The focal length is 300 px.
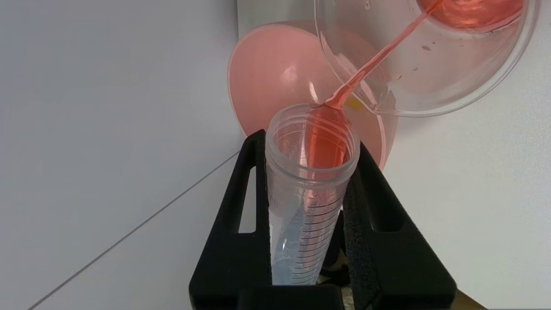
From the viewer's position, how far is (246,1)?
29.6 cm

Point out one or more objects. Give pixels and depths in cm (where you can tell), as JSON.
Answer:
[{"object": "thin red stream", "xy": [378, 58]}, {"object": "container", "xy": [448, 77], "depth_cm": 20.9}]

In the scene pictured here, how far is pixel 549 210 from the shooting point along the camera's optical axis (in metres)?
0.219

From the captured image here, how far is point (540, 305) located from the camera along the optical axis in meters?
0.271

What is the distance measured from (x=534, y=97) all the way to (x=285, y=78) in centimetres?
17.9

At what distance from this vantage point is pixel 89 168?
27.4 centimetres

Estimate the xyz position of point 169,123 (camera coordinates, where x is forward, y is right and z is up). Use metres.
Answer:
(0.322, -0.113, 0.034)

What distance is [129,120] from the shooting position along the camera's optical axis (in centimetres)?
28.1

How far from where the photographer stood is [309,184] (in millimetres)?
98

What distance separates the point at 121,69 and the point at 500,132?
0.972 ft

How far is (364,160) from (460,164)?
7.36 inches

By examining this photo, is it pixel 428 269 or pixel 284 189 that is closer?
pixel 428 269

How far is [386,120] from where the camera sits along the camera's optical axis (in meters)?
0.185

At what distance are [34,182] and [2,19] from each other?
12.6cm

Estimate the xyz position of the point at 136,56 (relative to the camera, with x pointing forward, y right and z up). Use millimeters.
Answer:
(253, -117, 83)

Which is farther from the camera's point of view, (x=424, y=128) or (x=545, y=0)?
(x=424, y=128)

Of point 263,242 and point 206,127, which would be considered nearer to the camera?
point 263,242

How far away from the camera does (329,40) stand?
14.1 centimetres
